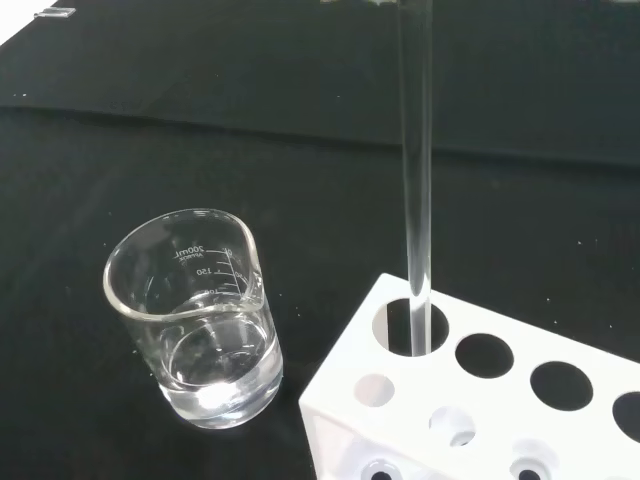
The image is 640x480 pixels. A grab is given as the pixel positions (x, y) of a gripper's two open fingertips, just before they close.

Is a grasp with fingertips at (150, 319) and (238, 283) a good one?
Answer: No

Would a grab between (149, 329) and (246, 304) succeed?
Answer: No

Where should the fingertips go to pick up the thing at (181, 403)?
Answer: [[101, 338], [282, 266]]

